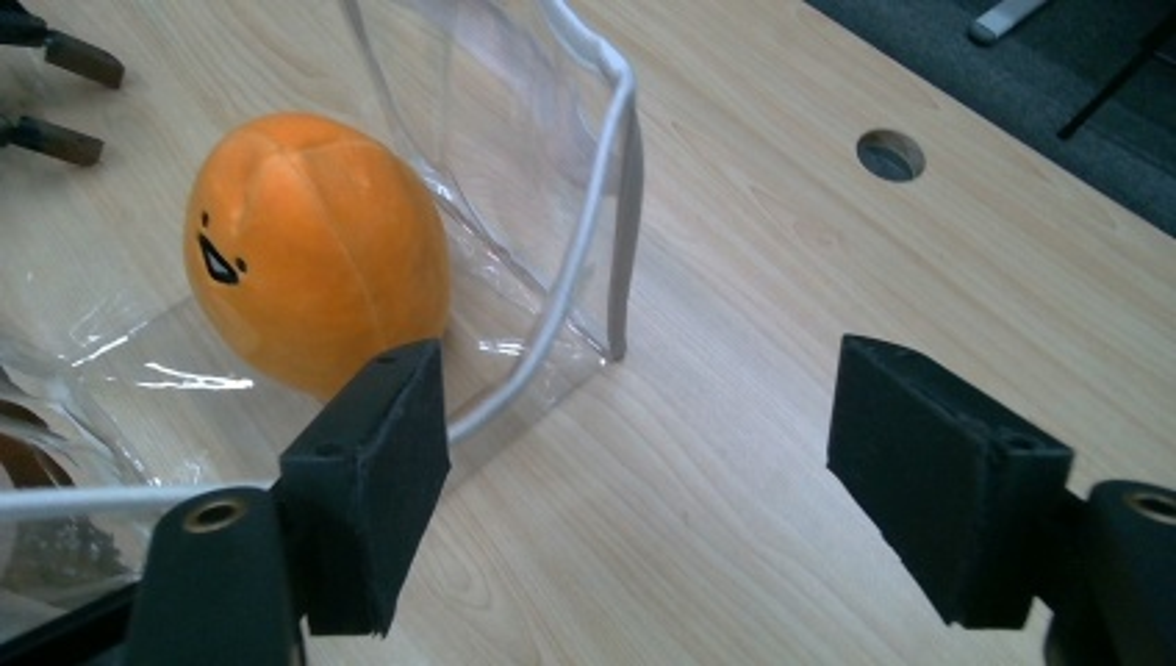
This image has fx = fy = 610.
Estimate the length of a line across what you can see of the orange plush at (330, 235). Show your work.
Actual size ≈ 10.8 cm
Endpoints: (202, 308), (422, 184)
Size in pixels = √((422 − 202)² + (308 − 184)²) = 253 px
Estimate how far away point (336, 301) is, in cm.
24.4
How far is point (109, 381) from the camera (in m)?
0.333
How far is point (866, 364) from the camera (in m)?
0.091
